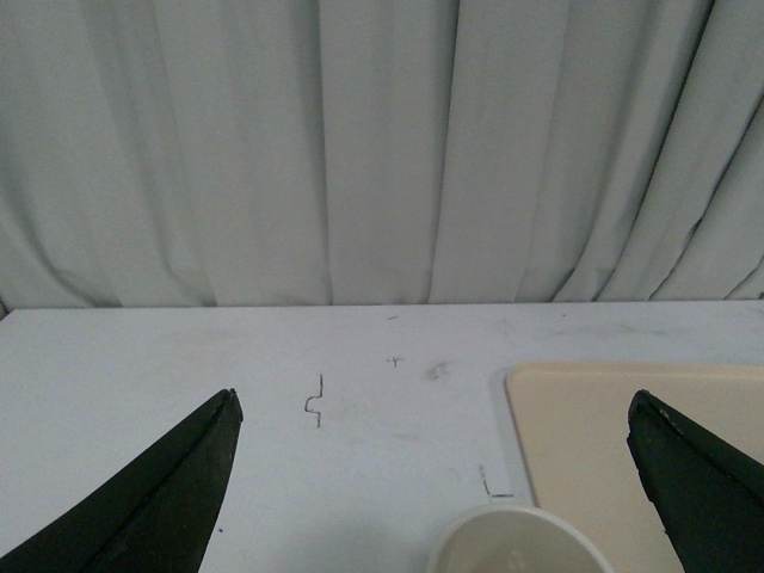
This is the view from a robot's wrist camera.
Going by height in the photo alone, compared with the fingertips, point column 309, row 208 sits higher.
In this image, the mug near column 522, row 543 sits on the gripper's right.
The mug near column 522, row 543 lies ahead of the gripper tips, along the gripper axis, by 3.4 in.
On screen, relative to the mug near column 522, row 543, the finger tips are higher.
